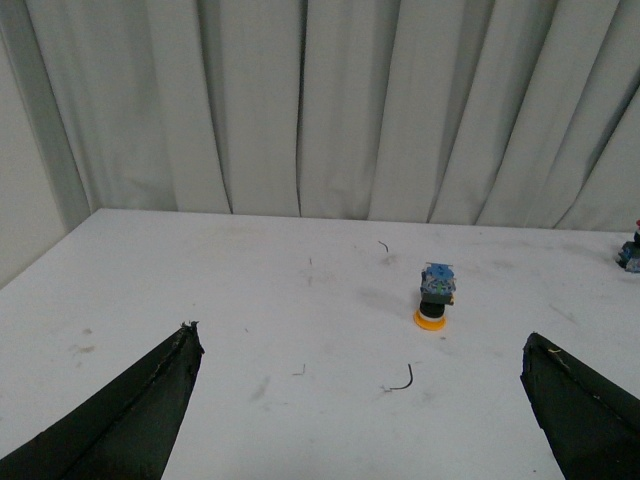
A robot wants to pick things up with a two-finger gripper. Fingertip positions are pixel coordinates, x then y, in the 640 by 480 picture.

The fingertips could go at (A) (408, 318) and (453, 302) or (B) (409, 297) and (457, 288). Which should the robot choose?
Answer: B

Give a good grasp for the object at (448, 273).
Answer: [[410, 291], [460, 295]]

